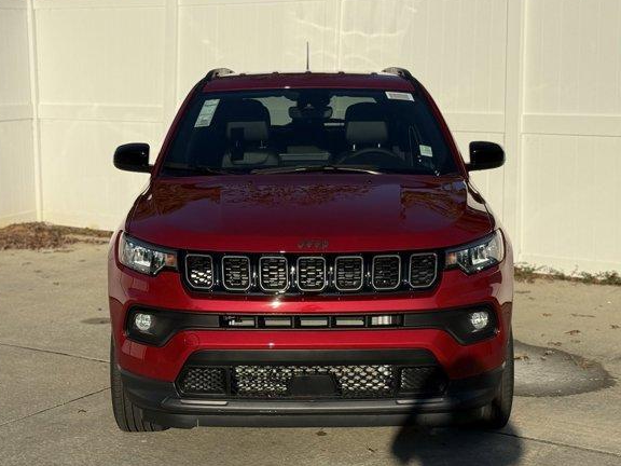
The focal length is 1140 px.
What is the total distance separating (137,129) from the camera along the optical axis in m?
12.1

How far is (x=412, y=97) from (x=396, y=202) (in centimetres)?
146

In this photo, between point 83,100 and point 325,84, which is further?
point 83,100

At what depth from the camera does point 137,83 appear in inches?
476

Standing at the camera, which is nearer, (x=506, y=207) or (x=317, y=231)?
(x=317, y=231)

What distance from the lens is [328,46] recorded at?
1088 centimetres

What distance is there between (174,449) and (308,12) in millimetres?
6341

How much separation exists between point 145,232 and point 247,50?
6535mm

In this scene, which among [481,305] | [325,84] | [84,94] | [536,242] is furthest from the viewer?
[84,94]

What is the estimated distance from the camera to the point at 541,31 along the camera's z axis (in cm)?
973

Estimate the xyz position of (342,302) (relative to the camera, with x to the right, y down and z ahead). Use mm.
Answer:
(132, 289, 4732)

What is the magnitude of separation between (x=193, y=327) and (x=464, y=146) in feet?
19.3

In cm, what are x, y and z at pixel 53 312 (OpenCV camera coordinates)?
(-195, 60, 863)

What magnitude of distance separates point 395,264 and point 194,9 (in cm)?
738

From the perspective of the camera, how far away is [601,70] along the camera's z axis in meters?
9.44

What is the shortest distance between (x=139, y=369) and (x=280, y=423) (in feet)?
2.17

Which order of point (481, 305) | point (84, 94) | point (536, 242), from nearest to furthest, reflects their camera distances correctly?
1. point (481, 305)
2. point (536, 242)
3. point (84, 94)

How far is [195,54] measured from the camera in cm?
1165

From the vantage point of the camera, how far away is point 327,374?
4738mm

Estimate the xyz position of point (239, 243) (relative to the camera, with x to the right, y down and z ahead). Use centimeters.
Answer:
(-30, 4, 481)

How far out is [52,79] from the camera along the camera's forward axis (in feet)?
42.0

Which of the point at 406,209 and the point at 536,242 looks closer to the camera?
the point at 406,209

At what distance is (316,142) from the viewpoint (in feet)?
20.6
